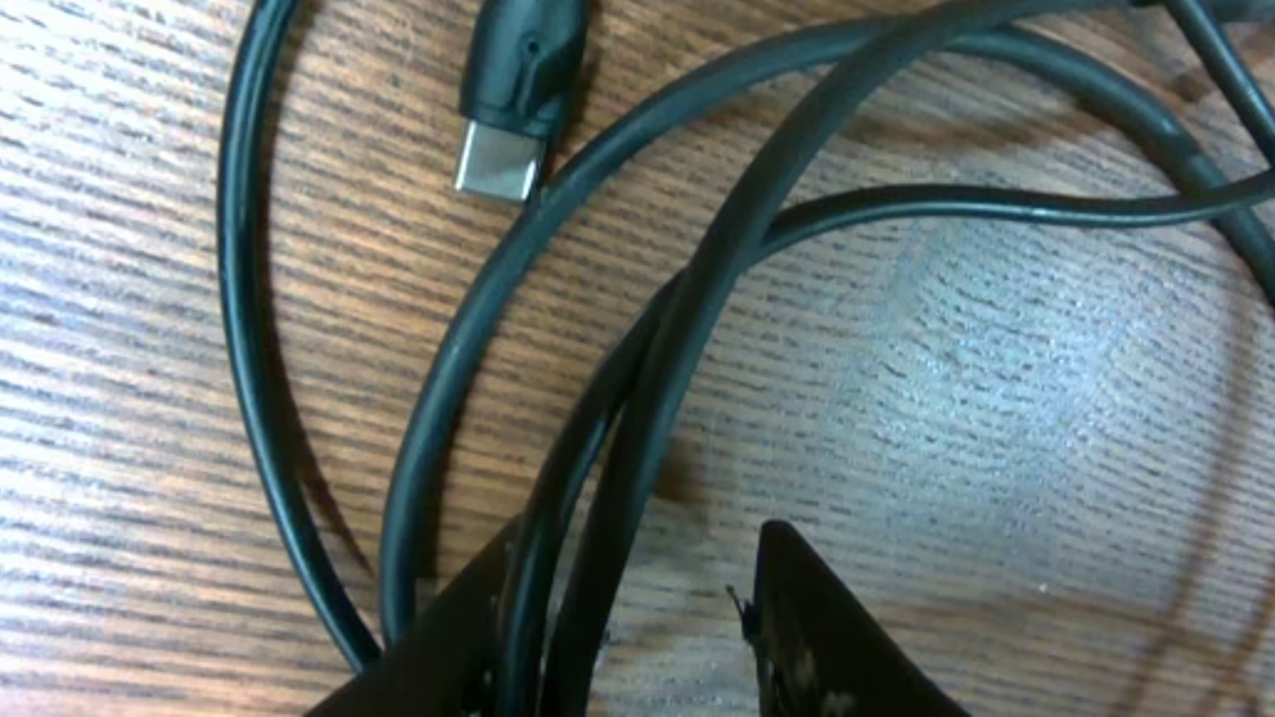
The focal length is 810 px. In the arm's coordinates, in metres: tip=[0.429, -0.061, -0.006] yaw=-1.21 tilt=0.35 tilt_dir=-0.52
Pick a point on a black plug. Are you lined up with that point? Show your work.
Black plug: at (529, 33)
Going straight down, the gripper lands at: (640, 529)
Error right in the image ≈ -0.013 m
Error up in the image ≈ 0.059 m
Image right, in the arm's axes = (cos(yaw), sin(yaw)) = (cos(-1.21), sin(-1.21)) = (0.353, -0.936)
Image up, in the arm's axes = (-sin(yaw), cos(yaw)) = (0.936, 0.353)
Move = error right × image right + error up × image up = -0.013 × (0.353, -0.936) + 0.059 × (0.936, 0.353) = (0.051, 0.033) m
Goal = tip + move = (0.429, -0.061) + (0.051, 0.033) = (0.480, -0.028) m
Length of the move = √(0.051² + 0.033²) = 0.061 m
Lined up (within 0.02 m)? 0.061 ≥ 0.02, so no
